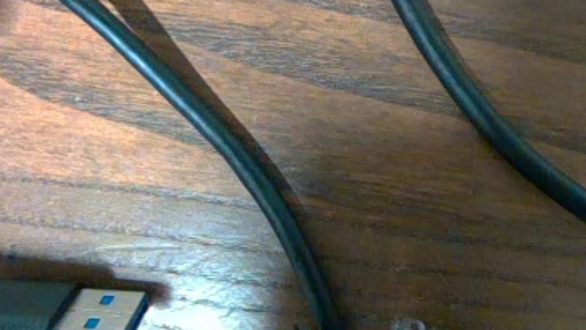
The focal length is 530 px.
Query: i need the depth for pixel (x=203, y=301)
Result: 10.1cm or so.
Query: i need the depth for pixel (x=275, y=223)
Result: 9.6cm or so.
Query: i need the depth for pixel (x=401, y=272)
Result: 9.4cm or so.
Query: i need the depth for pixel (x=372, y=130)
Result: 9.5cm or so.
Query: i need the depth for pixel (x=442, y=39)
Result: 9.2cm or so.
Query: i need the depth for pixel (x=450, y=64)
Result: 9.1cm or so.
